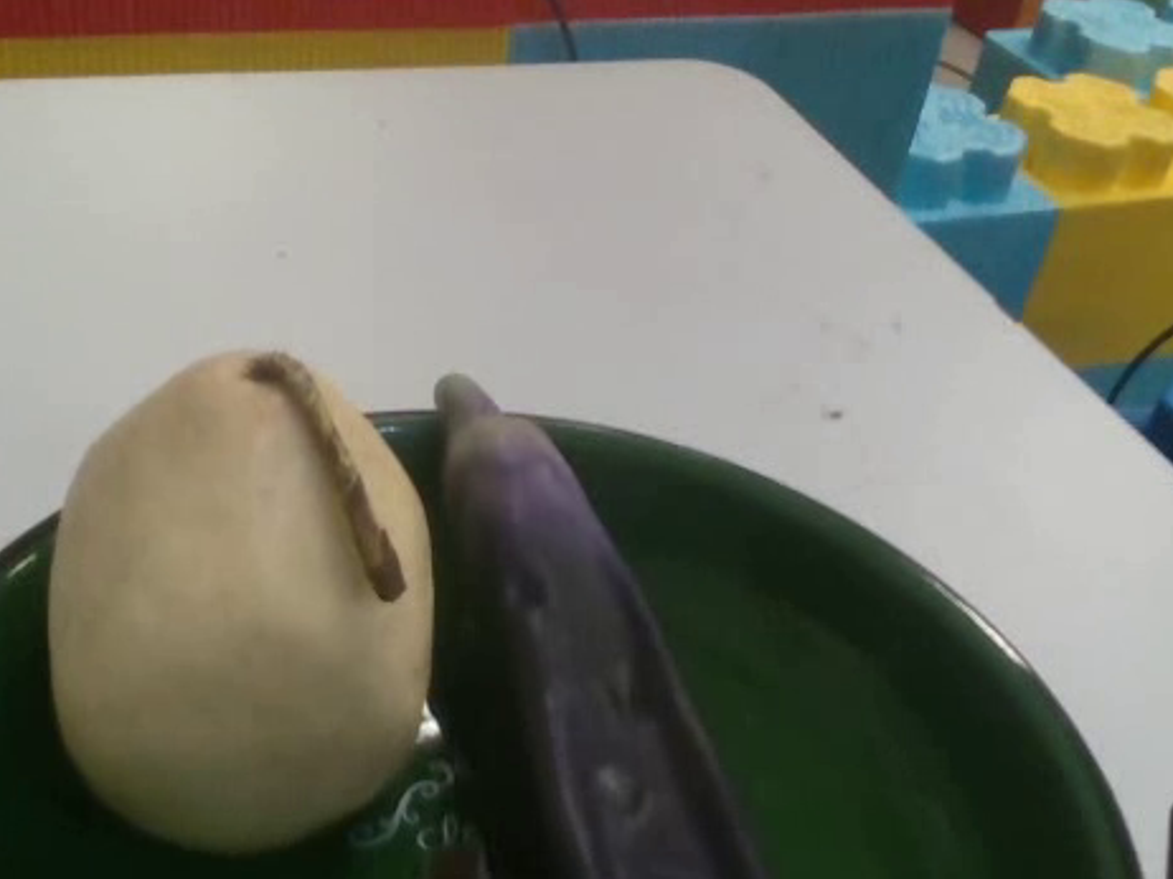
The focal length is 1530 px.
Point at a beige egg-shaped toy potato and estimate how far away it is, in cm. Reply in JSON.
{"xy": [239, 570], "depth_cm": 24.1}
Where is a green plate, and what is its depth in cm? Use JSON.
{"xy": [945, 842], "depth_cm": 30.1}
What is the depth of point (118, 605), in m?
0.242
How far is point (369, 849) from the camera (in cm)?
29.2
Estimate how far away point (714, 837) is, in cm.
25.8
